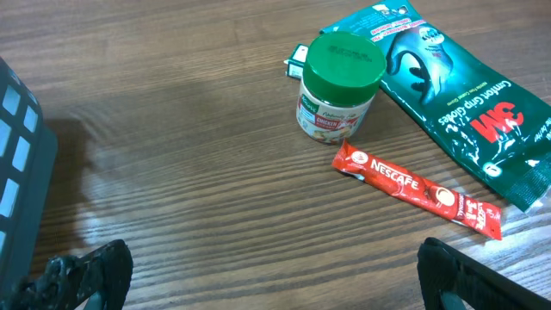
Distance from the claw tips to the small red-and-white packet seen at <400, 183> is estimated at 7.6 inches.
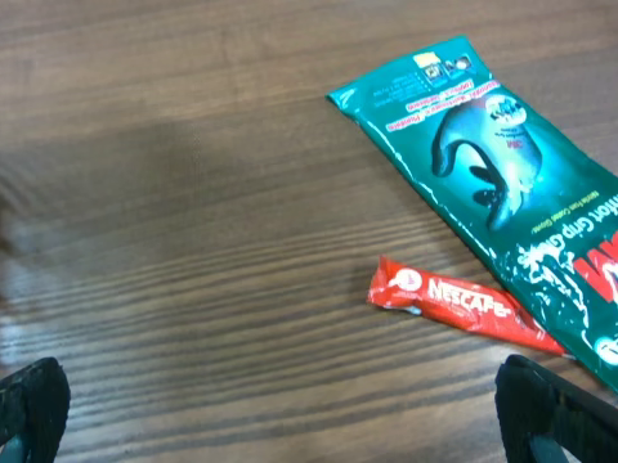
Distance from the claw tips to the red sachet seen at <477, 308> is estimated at 7.4 inches.
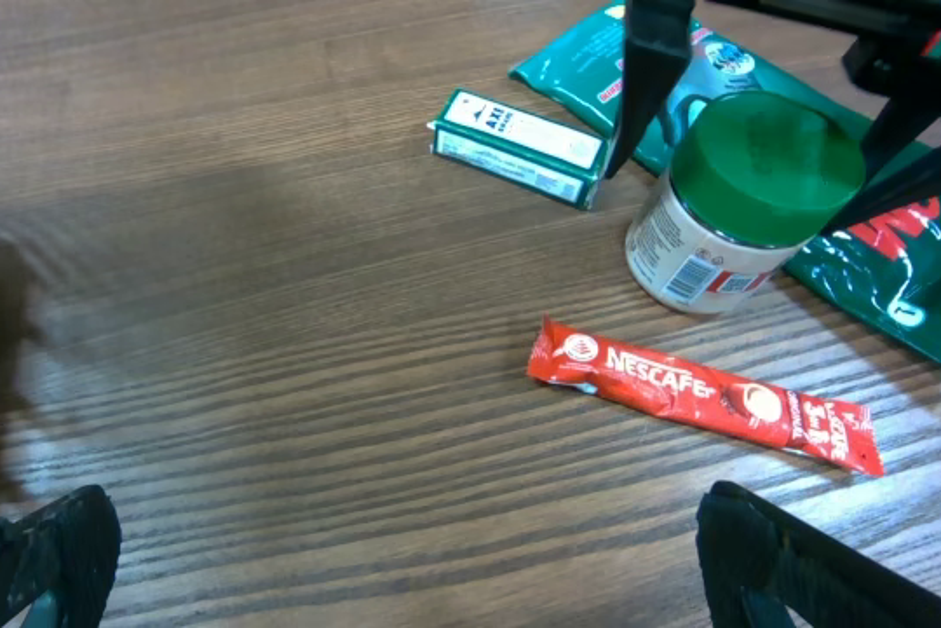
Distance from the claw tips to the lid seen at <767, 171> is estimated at 7.9 inches.
